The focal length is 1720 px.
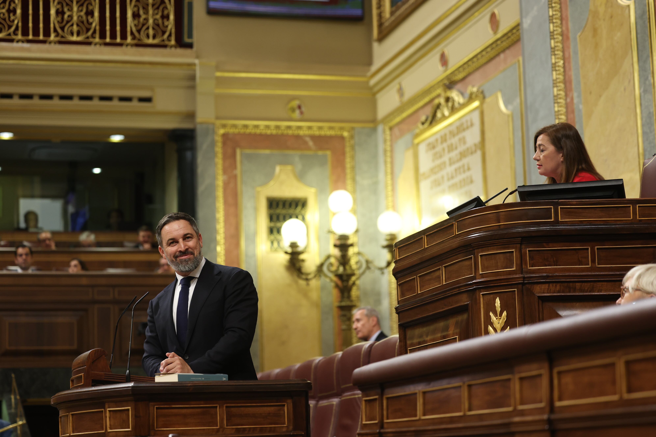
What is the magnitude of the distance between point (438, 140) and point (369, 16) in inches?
150

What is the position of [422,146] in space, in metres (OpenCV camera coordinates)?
(0.94, -0.72, 17.08)

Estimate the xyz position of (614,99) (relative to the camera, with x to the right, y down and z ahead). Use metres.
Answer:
(1.81, -0.75, 10.84)

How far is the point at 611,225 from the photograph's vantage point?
600 centimetres

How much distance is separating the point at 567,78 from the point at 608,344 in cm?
875

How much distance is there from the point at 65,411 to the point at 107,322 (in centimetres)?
987

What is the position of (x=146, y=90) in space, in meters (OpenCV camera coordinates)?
(-2.04, -1.44, 19.30)

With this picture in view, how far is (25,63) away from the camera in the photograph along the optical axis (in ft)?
61.1

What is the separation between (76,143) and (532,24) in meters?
14.5

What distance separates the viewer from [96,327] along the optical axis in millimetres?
16047

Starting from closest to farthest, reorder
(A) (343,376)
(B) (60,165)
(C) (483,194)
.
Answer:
(A) (343,376) → (C) (483,194) → (B) (60,165)

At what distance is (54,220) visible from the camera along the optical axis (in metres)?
26.7

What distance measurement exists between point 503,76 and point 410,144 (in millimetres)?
3590

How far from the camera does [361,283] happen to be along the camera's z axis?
18.9 m

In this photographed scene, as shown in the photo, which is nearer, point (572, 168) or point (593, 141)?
point (572, 168)

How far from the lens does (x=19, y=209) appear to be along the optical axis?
26.7 metres

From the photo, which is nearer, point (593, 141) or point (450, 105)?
point (593, 141)

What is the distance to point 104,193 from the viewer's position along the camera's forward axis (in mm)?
26781

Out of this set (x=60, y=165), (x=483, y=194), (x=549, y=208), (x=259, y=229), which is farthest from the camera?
(x=60, y=165)

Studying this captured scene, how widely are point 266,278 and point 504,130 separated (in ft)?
16.8

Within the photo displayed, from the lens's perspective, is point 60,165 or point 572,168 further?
point 60,165

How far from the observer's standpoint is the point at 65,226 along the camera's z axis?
2650 cm

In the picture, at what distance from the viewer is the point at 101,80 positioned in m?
19.0
